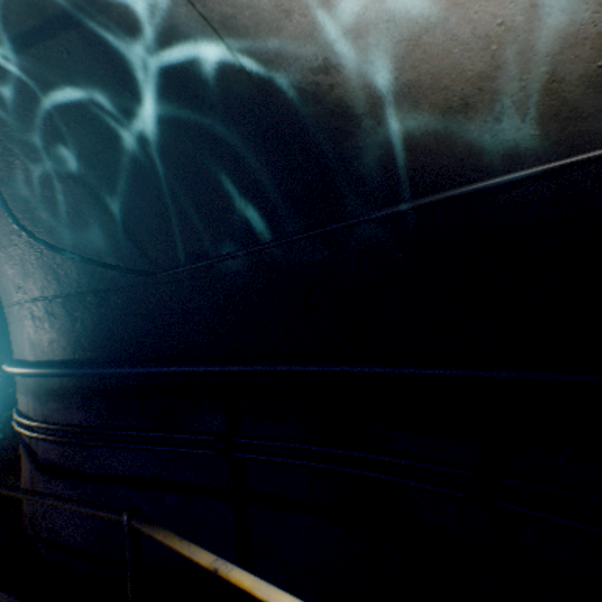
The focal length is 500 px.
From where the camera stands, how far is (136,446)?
3788mm

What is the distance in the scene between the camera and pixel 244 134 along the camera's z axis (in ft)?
9.12

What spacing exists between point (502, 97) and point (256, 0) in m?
1.17

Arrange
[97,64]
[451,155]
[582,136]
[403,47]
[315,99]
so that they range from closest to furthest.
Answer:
[582,136] → [403,47] → [451,155] → [315,99] → [97,64]

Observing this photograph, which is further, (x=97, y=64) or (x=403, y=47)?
(x=97, y=64)

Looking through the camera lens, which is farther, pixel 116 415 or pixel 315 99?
pixel 116 415

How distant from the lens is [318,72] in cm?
231

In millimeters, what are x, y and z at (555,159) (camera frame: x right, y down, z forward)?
(970, -548, 1898)

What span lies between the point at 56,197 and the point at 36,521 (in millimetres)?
3062

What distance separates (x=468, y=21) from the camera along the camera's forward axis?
6.00ft

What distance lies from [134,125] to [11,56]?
805 mm

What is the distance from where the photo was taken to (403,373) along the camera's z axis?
8.42 ft

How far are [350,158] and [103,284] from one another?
7.63ft

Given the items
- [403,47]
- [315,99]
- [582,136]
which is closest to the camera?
[582,136]

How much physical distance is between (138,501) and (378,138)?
3.22 metres

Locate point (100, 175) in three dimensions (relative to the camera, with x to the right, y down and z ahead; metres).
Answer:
(-1.42, -0.90, 3.40)

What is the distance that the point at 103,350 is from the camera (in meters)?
3.98

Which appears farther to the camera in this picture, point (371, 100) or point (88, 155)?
point (88, 155)

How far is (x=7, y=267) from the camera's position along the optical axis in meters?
4.39

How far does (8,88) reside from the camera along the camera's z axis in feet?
9.94

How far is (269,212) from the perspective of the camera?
118 inches

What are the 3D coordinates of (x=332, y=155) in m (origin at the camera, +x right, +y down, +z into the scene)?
(0.16, -0.78, 2.58)

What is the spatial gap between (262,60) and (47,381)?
3.42m
